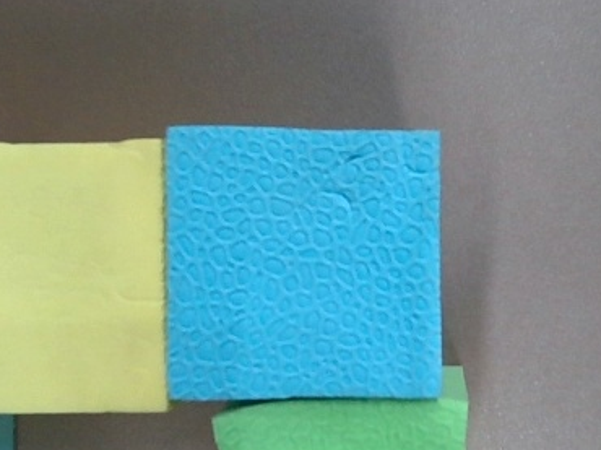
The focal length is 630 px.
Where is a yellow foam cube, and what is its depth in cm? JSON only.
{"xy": [20, 252], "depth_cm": 13.3}
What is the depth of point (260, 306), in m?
0.14
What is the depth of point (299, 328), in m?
0.14
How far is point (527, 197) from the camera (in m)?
0.20
